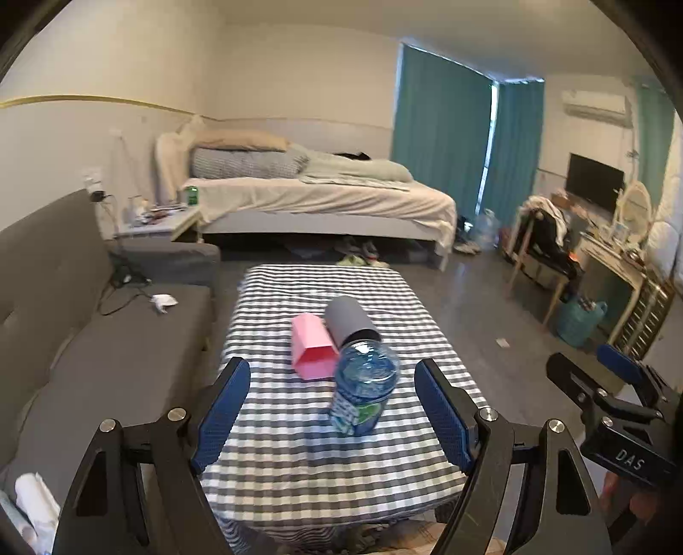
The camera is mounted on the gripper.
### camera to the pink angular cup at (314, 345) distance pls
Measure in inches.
Approximately 13.5 in.

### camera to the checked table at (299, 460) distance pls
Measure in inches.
Approximately 9.9 in.

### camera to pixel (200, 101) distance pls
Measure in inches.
Approximately 69.3 in.

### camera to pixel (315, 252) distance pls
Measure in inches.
Approximately 79.6 in.

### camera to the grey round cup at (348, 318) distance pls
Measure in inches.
Approximately 15.6 in.

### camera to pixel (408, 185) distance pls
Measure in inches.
Approximately 78.3 in.

